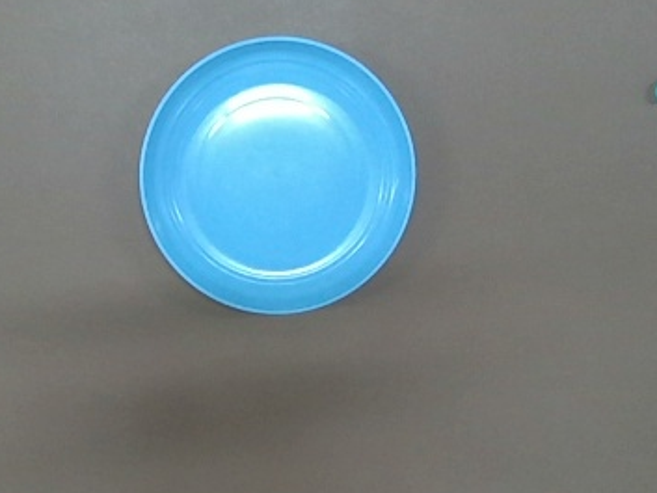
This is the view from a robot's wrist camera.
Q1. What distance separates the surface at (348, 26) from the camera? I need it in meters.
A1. Approximately 0.533 meters.

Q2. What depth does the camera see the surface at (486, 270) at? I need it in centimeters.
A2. It's roughly 57.2 centimeters from the lens.

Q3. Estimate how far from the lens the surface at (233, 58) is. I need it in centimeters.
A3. I'd say 50.9 centimeters.

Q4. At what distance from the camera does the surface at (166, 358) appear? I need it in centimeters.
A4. About 54.7 centimeters from the camera.

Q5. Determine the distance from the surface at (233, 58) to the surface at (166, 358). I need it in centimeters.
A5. Roughly 22.9 centimeters.

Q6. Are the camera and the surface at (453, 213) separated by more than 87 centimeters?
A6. No

